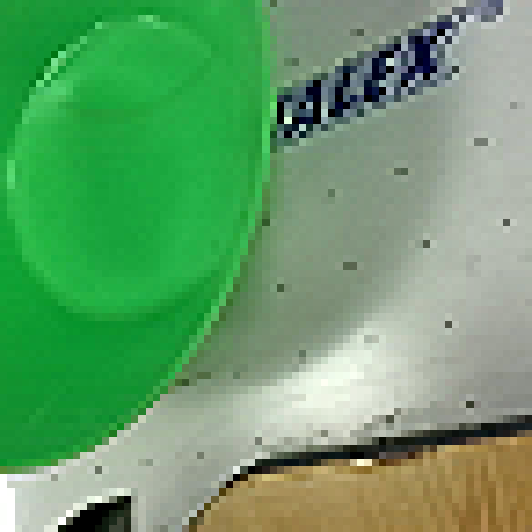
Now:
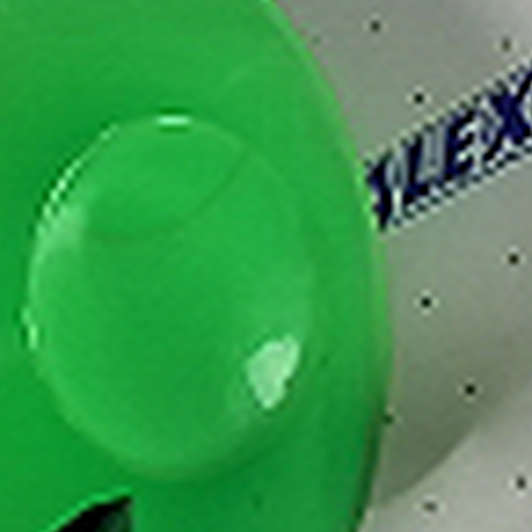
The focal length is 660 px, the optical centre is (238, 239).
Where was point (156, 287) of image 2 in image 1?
[121, 160]
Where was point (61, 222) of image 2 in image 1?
[51, 95]
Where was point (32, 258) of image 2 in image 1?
[21, 119]
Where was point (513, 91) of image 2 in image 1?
[427, 35]
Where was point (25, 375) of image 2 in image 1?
out of view
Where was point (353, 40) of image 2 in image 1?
out of view
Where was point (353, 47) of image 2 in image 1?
out of view
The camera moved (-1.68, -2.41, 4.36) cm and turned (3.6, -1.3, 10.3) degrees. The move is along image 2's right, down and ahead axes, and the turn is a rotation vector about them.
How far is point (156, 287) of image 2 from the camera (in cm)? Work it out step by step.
Same point in image 1: (121, 160)
Lens distortion: small
Corrected for the turn = (121, 160) rotated by (-3.6, 1.3, -10.3) degrees = (128, 222)
Parallax in y = 222 - 287 = -65 px
Pixels from centre = 222 - 239 = -17 px
Depth = (focal length · move down - pixels from centre · move ahead) / parallax = (660 · (-2.41) - (-17) · 4.36) / (-65) = (-1590.6 - (-74.12)) / (-65) = -1516.48 / (-65) = 23.3 cm
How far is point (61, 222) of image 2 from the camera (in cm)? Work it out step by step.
Same point in image 1: (51, 95)
Lens distortion: small
Corrected for the turn = (51, 95) rotated by (-3.6, 1.3, -10.3) degrees = (50, 172)
Parallax in y = 172 - 222 = -50 px
Pixels from centre = 172 - 239 = -67 px
Depth = (focal length · move down - pixels from centre · move ahead) / parallax = (660 · (-2.41) - (-67) · 4.36) / (-50) = (-1590.6 - (-292.12)) / (-50) = -1298.48 / (-50) = 26.0 cm
